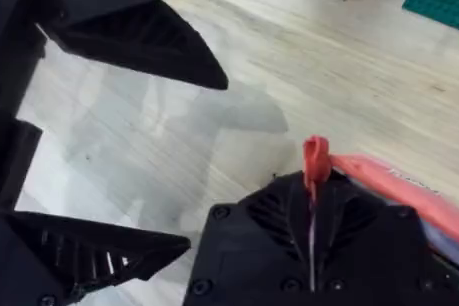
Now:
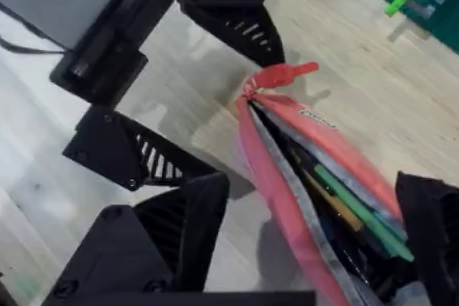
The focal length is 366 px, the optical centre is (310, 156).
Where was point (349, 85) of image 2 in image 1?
[428, 139]
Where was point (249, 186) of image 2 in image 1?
hidden
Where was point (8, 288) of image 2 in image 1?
out of view
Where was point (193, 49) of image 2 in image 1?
[225, 131]
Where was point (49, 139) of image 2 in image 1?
hidden
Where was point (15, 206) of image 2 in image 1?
out of view
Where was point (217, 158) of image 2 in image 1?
hidden
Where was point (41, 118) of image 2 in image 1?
hidden
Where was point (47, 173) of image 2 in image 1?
out of view
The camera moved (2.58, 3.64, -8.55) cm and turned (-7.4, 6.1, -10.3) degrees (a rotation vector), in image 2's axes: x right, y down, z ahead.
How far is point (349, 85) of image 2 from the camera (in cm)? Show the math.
Same point in image 1: (428, 139)
Lens distortion: small
Corrected for the turn = (428, 139) rotated by (7.4, -6.1, 10.3) degrees = (393, 110)
Shift in x = 393 - 349 = 44 px
Pixels from centre = 393 - 310 = 83 px
Depth = (focal length · move right - pixels from centre · move ahead) / shift = (366 · 2.58 - 83 · (-8.55)) / 44 = (944.28 - (-709.65)) / 44 = 1653.93 / 44 = 37.6 cm
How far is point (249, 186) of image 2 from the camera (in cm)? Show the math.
Same point in image 1: hidden, so can't triangulate
Estimated depth ≈ 36.8 cm
